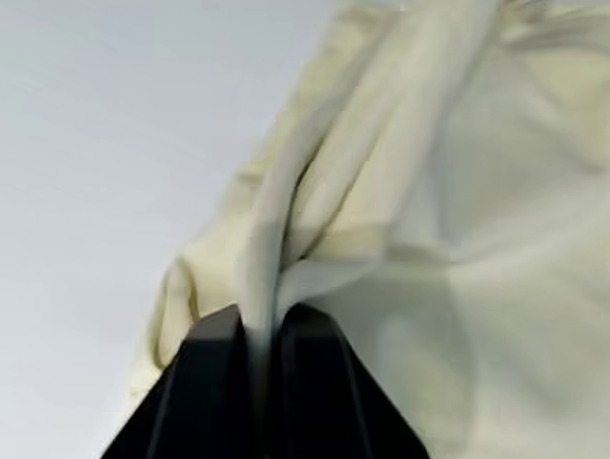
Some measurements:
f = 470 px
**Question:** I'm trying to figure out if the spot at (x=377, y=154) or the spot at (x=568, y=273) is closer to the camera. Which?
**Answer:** the spot at (x=377, y=154)

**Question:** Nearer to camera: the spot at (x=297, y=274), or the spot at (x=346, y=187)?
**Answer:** the spot at (x=297, y=274)

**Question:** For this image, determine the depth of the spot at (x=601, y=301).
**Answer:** 156 millimeters

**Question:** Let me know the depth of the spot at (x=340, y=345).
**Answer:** 71 millimeters

